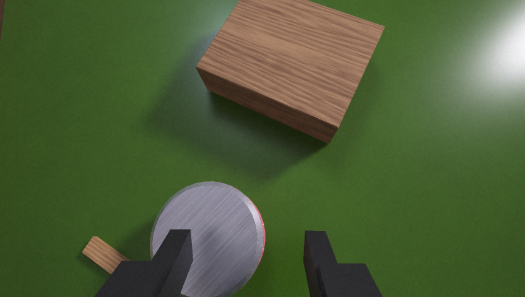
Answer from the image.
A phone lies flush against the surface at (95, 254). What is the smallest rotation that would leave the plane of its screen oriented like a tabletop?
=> around 0 deg
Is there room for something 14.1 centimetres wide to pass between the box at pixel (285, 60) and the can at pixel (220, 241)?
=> no
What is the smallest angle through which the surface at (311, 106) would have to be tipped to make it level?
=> around 0 deg
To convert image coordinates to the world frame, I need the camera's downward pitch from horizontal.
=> around 73 deg
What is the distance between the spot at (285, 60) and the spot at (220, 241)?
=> around 15.3 centimetres
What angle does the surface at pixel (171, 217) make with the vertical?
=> around 90 deg
